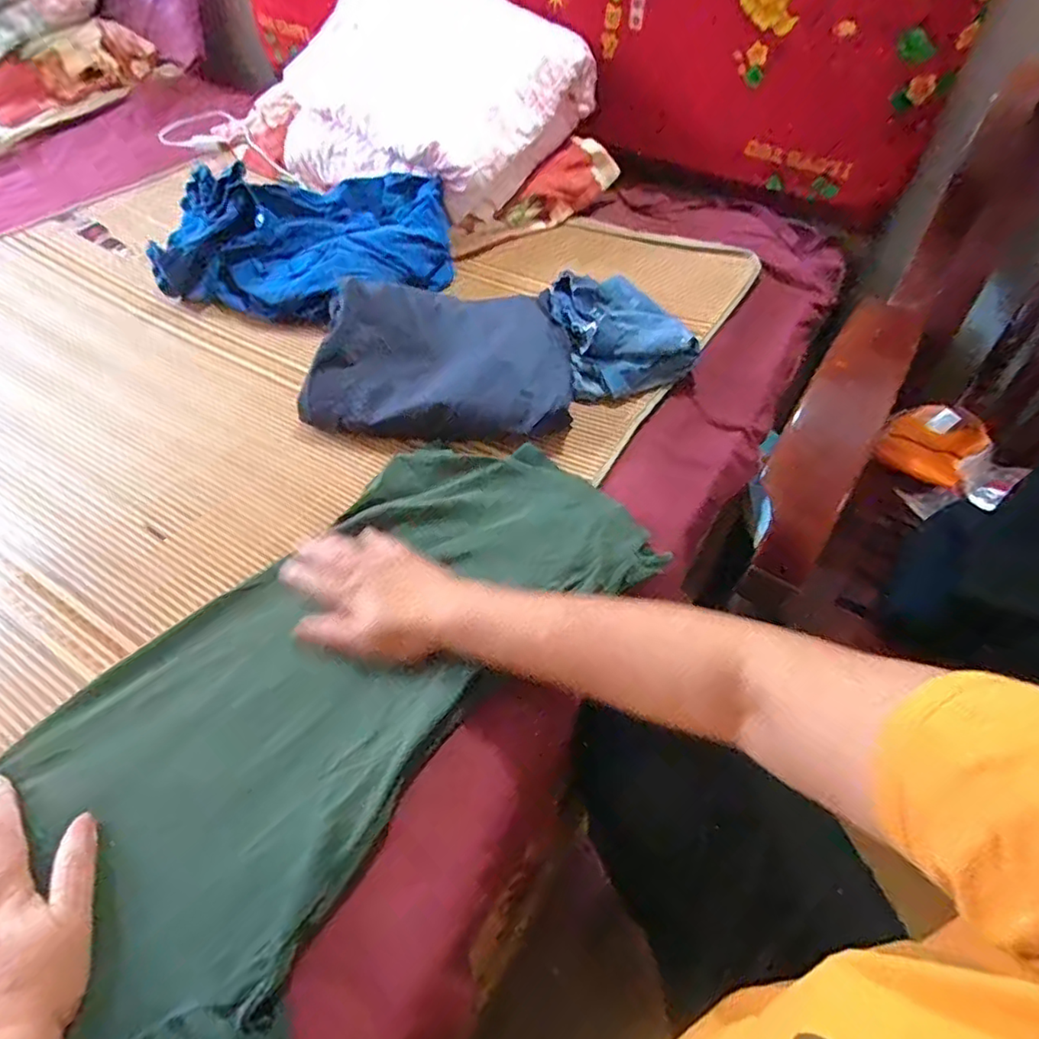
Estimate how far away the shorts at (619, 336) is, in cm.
73.3
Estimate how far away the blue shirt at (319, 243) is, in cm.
84.9
